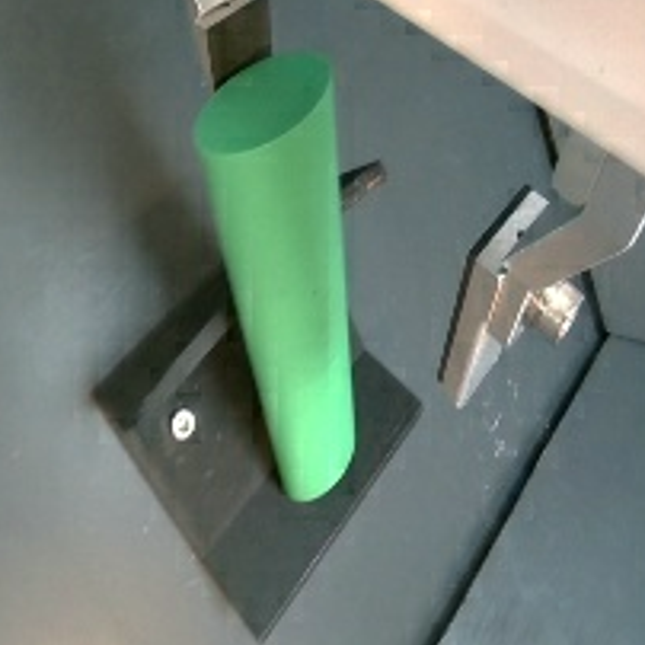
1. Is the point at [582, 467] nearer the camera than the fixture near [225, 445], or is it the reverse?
the fixture near [225, 445]
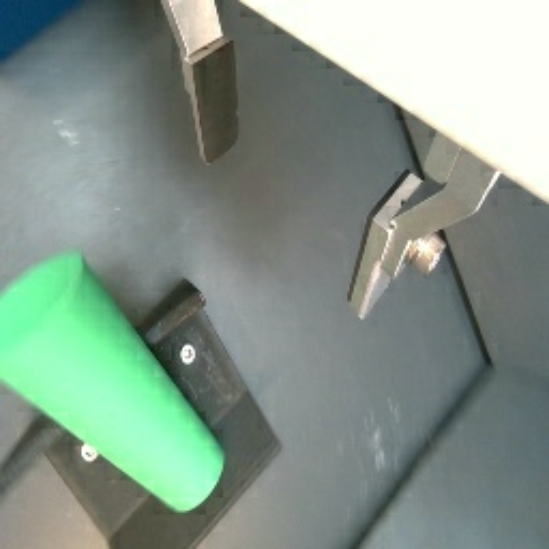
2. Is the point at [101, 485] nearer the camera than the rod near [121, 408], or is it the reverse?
the rod near [121, 408]
